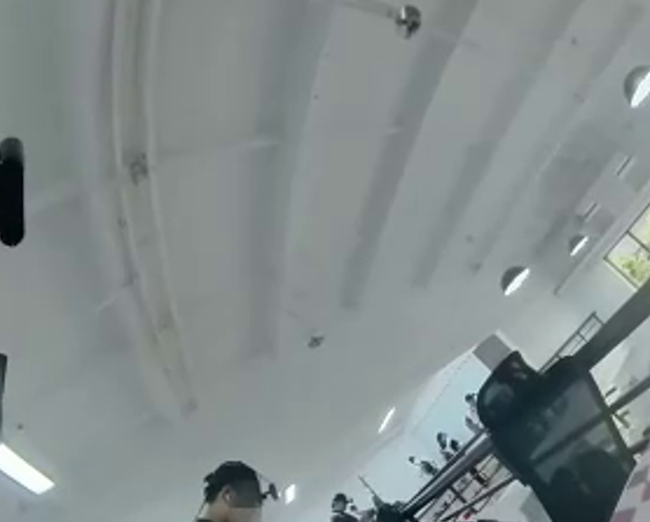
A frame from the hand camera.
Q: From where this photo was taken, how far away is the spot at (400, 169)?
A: I'd say 4223mm.
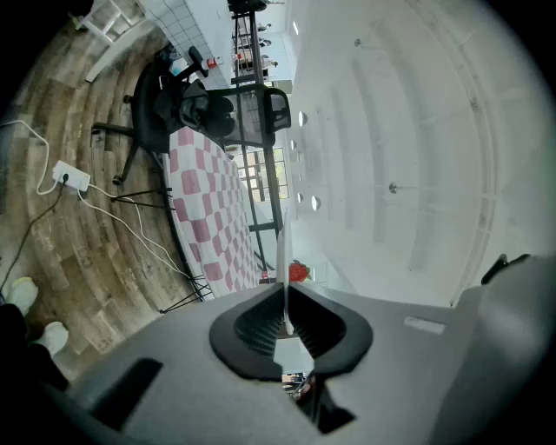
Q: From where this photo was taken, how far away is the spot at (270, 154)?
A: I'd say 1046mm.
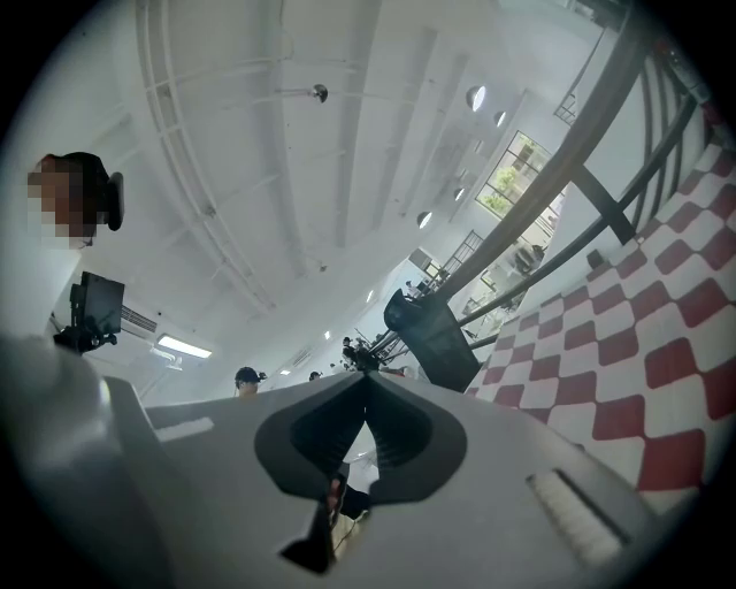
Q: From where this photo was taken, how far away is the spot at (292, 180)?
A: I'd say 2465mm.
